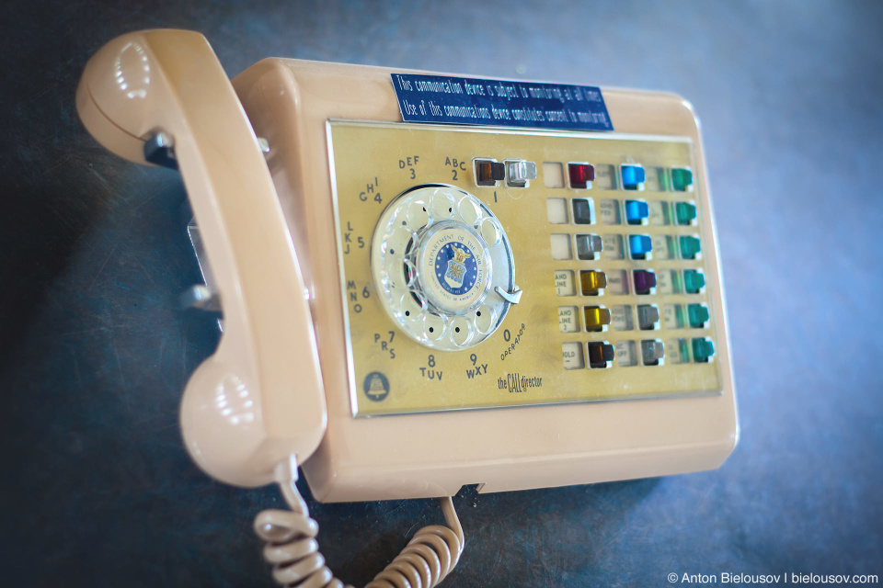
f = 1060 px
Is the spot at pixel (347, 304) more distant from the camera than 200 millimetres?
Yes
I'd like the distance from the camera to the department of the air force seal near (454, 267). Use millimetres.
It's roughly 485 millimetres from the lens.
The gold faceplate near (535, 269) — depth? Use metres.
About 0.511 metres from the camera.
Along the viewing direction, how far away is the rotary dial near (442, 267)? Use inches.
Estimated at 19.0 inches.
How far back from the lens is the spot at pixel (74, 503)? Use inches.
Approximately 18.0 inches.
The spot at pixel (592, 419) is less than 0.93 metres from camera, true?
Yes
